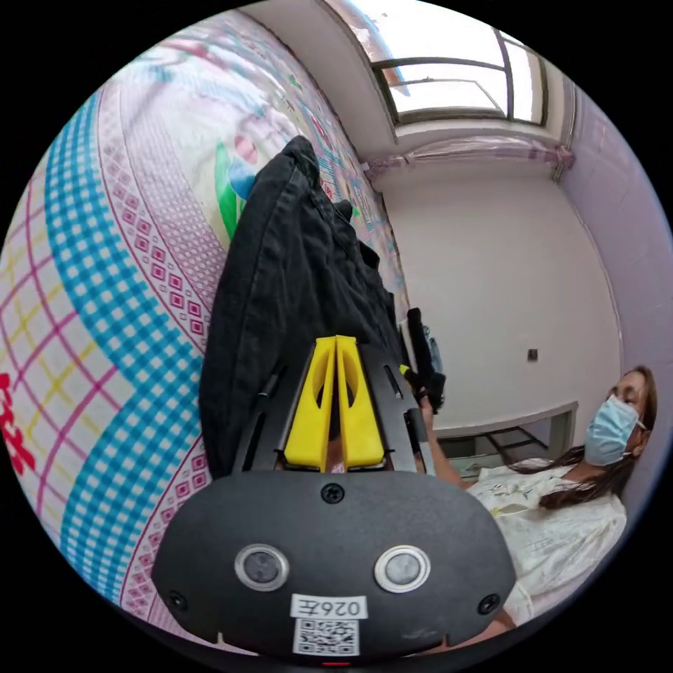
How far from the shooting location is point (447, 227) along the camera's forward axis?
1.45 meters

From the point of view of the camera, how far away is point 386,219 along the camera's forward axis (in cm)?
163.2

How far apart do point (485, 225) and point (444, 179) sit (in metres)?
0.65

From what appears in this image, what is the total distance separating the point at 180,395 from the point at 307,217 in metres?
0.21

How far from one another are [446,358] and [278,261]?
5.087 ft

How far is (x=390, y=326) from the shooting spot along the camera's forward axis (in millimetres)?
530

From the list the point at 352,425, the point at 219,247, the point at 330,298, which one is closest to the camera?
the point at 352,425

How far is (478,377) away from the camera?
1.27 m

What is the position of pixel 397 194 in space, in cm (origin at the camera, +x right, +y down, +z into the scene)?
(59.6, -152.9, 163.3)

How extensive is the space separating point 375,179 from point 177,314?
211.7 centimetres

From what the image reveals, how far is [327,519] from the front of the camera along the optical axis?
0.04 metres

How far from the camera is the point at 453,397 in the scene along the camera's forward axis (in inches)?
52.50

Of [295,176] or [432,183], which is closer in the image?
[295,176]

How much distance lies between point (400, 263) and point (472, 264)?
63.2cm

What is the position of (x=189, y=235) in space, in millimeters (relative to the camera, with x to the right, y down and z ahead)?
(-100, -71, 96)

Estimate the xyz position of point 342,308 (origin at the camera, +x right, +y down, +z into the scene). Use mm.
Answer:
(3, -40, 226)

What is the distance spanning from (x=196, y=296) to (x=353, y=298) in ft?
0.69

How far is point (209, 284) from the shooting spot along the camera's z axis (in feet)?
0.36

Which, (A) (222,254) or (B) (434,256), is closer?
(A) (222,254)

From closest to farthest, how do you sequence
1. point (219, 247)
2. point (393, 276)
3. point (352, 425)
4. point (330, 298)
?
point (352, 425) < point (219, 247) < point (330, 298) < point (393, 276)

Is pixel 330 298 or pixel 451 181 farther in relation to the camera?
pixel 451 181

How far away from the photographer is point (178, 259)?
9.0 centimetres

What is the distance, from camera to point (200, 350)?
0.10 m
